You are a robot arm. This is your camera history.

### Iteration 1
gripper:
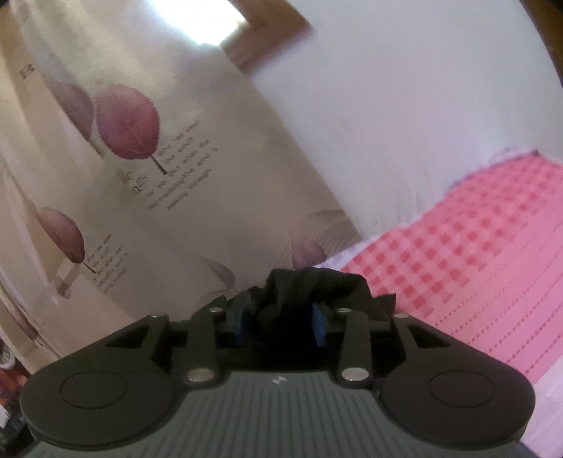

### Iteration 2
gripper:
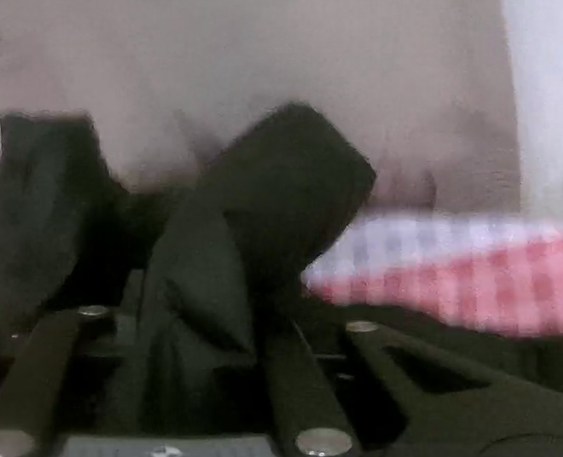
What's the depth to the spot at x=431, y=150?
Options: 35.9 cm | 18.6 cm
35.9 cm

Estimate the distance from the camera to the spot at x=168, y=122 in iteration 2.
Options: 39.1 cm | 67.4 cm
39.1 cm

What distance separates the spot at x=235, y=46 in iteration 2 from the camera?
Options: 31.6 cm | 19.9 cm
31.6 cm

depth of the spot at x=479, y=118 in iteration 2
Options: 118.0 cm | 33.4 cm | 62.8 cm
33.4 cm

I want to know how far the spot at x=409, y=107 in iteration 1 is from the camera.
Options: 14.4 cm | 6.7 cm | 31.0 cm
31.0 cm

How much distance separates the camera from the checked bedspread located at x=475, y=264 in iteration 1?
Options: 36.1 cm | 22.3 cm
22.3 cm

